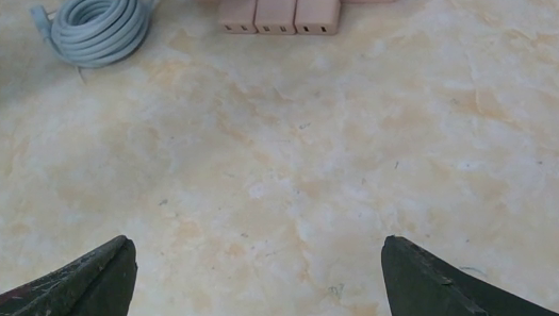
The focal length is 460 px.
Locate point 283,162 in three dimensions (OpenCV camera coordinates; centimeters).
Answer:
(0.4, 0.4, 40.9)

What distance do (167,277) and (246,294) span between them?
0.227ft

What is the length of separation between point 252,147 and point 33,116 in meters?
0.26

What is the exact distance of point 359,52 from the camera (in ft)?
1.51

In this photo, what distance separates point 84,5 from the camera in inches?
20.66

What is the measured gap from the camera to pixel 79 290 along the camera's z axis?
10.3cm

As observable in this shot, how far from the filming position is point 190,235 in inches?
15.21

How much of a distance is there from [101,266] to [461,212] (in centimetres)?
30.4

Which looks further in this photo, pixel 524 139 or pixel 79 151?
pixel 79 151

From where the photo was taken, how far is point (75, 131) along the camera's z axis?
1.555 ft

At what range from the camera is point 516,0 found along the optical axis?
460 mm

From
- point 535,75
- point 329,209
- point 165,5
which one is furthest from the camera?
point 165,5

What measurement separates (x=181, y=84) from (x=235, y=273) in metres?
0.22

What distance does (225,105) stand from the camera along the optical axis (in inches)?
17.93

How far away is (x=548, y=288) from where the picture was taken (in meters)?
0.32

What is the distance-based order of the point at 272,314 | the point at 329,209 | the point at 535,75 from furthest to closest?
the point at 535,75 > the point at 329,209 > the point at 272,314

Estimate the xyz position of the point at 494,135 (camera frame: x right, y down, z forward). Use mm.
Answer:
(179, -18, 386)

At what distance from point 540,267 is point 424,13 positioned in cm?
27.2

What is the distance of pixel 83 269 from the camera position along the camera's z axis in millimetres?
108

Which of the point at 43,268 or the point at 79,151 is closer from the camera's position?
the point at 43,268

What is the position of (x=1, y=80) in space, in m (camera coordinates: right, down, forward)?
(-0.327, -0.091, 0.539)

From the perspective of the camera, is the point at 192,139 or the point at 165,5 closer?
the point at 192,139

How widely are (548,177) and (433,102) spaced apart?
112 mm
